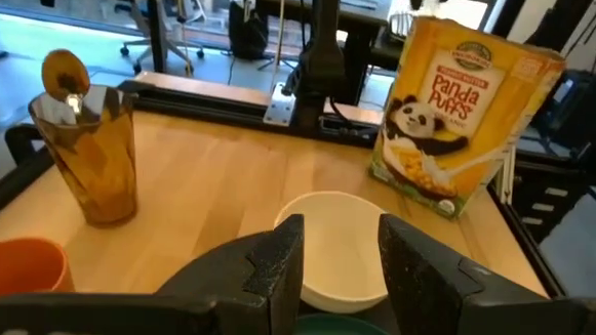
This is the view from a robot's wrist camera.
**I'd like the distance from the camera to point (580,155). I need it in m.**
0.676m

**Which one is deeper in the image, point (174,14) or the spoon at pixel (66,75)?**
point (174,14)

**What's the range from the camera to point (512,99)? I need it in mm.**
402mm

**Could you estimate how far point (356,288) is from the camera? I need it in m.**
0.368m

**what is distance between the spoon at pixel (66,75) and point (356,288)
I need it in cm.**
38.0cm

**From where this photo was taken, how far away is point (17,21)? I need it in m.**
3.171m

